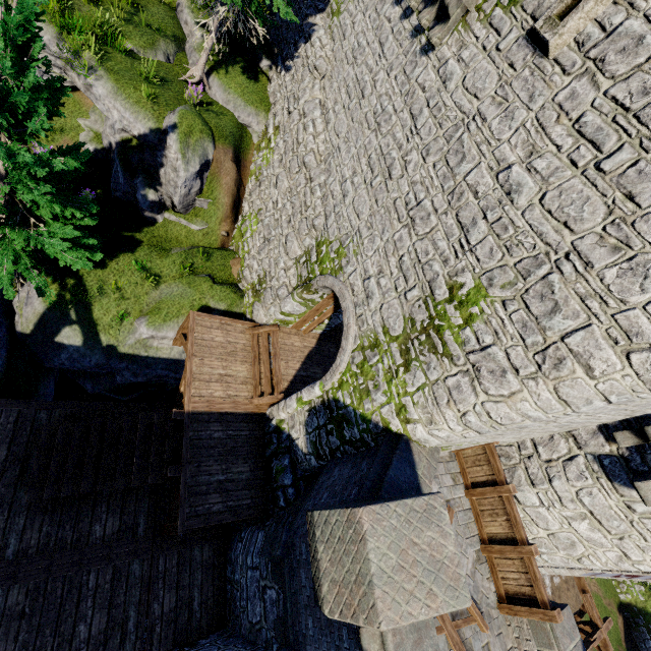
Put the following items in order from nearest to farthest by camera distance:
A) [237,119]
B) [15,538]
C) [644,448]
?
1. [644,448]
2. [15,538]
3. [237,119]

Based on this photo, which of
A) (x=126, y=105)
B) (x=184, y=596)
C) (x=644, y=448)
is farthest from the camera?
(x=126, y=105)

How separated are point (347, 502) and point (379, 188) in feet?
23.6

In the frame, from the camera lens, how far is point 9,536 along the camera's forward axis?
24.4 feet

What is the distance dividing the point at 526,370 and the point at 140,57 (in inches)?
609

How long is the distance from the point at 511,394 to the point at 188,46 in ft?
56.6

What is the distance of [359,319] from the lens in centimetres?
801

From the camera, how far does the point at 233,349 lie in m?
10.7

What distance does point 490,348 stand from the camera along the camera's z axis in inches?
209

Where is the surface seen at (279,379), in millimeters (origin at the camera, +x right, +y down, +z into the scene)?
(-1502, 1766, 10562)

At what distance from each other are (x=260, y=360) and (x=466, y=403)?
23.9ft

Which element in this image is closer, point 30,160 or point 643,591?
point 30,160

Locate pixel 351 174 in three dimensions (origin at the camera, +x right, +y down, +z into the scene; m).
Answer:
(0.75, -4.36, 9.39)

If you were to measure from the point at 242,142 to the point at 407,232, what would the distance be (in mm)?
9258

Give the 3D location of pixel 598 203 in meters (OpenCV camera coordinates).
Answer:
(3.75, -1.67, 4.46)

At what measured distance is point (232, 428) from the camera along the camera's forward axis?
31.2 ft

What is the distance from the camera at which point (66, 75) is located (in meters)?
10.6

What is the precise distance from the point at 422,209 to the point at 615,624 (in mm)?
39567

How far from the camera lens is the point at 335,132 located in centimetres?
1055

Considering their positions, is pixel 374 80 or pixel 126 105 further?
pixel 126 105

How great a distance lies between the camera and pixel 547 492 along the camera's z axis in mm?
8328

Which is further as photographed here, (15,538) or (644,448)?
(15,538)

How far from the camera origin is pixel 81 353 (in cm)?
1073
